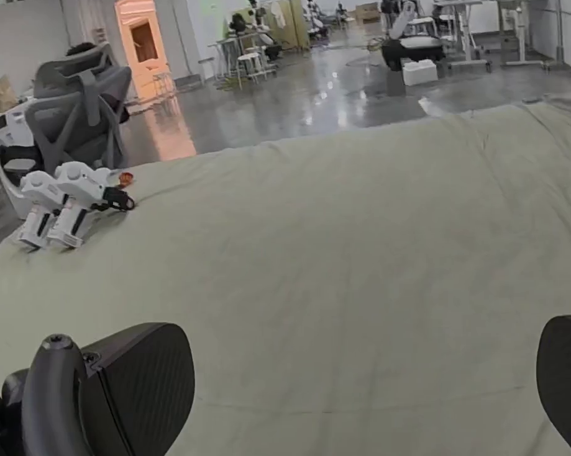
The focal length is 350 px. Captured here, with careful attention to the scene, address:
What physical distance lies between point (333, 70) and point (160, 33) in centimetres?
388.2

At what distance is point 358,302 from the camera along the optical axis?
1.398ft

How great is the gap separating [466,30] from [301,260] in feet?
12.146

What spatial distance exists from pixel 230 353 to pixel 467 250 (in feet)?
1.085

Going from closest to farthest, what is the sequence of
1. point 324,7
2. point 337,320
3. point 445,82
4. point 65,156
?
point 337,320, point 65,156, point 445,82, point 324,7

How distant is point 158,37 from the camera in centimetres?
610.5

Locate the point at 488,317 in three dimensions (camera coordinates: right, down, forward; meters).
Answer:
(0.213, 0.108, 0.339)

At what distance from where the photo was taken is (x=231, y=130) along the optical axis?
327.8 cm

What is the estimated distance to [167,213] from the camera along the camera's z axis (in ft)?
2.606

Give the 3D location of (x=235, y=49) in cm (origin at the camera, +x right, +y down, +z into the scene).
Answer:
(-98.0, -299.5, 557.8)

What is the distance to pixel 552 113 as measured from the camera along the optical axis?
659 millimetres

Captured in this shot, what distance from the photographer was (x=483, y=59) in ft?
9.655

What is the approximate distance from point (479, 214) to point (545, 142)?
0.299 m

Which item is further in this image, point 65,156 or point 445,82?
point 445,82

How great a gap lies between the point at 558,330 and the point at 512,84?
3090 mm

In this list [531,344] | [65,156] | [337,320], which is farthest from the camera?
[65,156]

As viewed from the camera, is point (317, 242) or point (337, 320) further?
point (317, 242)

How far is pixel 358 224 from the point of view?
560 mm

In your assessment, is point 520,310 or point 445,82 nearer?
point 520,310

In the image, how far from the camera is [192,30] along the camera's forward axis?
5784mm

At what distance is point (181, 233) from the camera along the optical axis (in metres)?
0.696

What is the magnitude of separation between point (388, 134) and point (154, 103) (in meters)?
5.982

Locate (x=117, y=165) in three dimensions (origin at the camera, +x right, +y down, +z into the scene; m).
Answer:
(-0.812, -0.258, 1.582)
